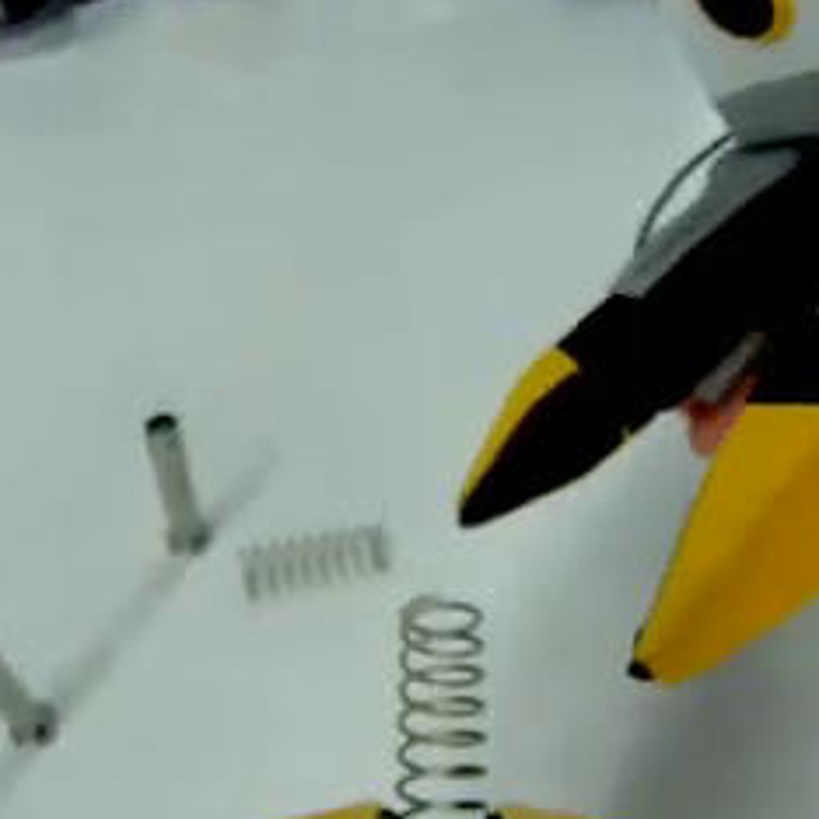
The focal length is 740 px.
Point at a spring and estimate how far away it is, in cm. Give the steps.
Pixel: (358, 551)
Opposite edges: (246, 575), (390, 546)
Span in the image = √((390 - 246)² + (575 - 546)²) = 147 px
Actual span ≈ 5.2 cm
Distance from the camera = focal length × actual span / span in the image = 740 × 5.2 / 147 = 26.2 cm
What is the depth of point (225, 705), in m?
0.22
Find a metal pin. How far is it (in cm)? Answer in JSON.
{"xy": [33, 722], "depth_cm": 19.5}
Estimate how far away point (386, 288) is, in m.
0.38
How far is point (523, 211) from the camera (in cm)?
45.7
